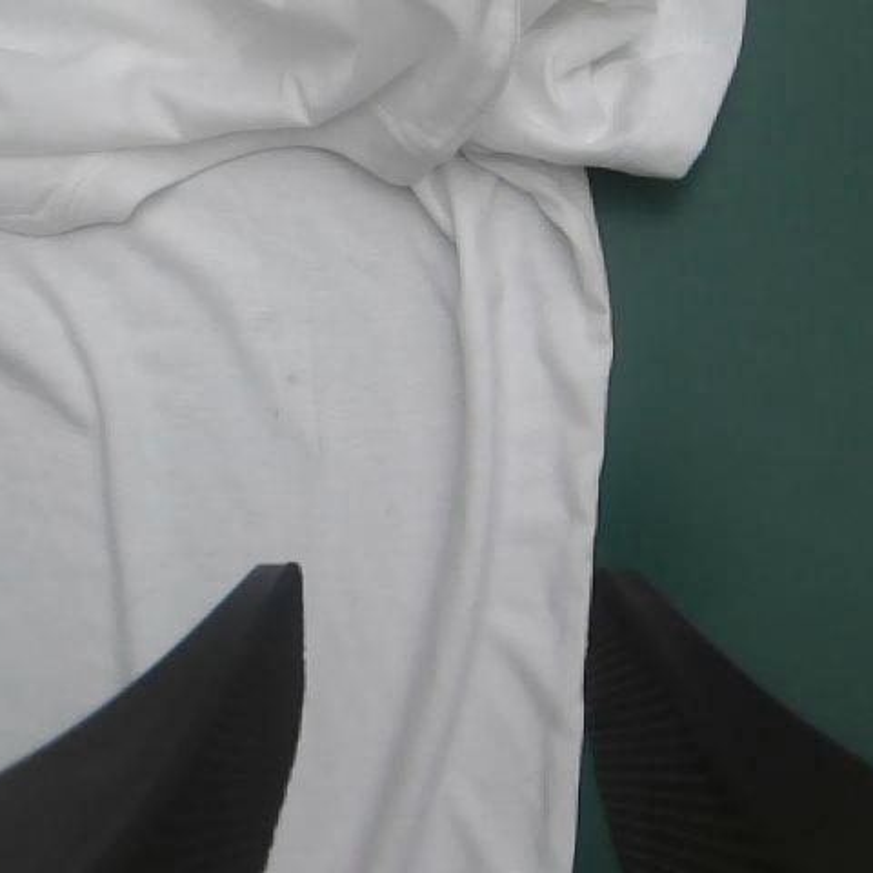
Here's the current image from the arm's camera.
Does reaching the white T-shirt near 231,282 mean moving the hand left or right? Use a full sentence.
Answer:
The side of the gripper that the white T-shirt near 231,282 is on is the left.
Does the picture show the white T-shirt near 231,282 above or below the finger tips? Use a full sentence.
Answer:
The white T-shirt near 231,282 appears above the finger tips in the picture.
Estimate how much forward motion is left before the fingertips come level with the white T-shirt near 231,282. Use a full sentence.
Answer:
The white T-shirt near 231,282 lies ahead of the gripper tips, along the gripper axis, by 0.232m.
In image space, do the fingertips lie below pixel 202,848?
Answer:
No.
